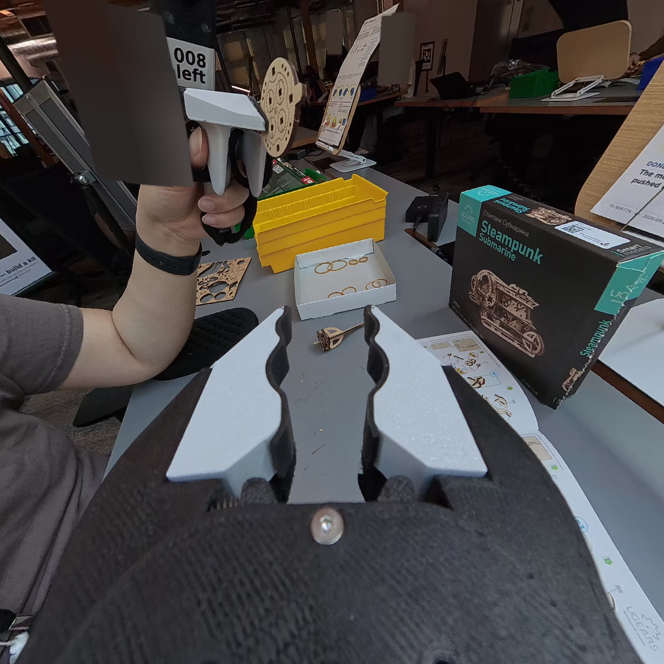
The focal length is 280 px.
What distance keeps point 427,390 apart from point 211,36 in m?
0.320

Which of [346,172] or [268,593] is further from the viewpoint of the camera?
[346,172]

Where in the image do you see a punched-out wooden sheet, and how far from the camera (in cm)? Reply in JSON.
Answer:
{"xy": [219, 280], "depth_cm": 64.0}

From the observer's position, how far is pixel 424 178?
3.057 metres

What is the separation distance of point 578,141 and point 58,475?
2471 millimetres

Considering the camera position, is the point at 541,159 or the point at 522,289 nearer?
the point at 522,289

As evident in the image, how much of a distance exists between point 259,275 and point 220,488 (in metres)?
0.615

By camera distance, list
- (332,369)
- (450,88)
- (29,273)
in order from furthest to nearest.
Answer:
1. (450,88)
2. (29,273)
3. (332,369)

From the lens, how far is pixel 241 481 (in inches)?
2.54

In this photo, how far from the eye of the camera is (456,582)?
0.143ft

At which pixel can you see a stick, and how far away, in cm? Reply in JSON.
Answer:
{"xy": [332, 337], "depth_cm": 41.3}

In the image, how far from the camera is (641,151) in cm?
25.2

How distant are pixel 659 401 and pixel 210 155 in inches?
18.13

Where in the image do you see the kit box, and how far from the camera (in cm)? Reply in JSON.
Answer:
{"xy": [539, 287], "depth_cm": 25.5}

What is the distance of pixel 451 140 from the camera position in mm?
3820

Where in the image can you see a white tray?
[377,298]

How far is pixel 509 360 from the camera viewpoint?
326 mm

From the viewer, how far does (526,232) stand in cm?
25.1

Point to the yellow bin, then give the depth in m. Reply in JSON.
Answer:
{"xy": [319, 219], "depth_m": 0.567}

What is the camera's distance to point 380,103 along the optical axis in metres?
3.590

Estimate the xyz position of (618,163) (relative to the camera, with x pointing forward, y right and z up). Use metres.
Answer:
(0.268, 0.275, 0.162)

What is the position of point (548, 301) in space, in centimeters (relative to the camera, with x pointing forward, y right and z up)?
(24.9, 19.4, 2.7)

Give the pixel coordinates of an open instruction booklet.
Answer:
(485, 388)
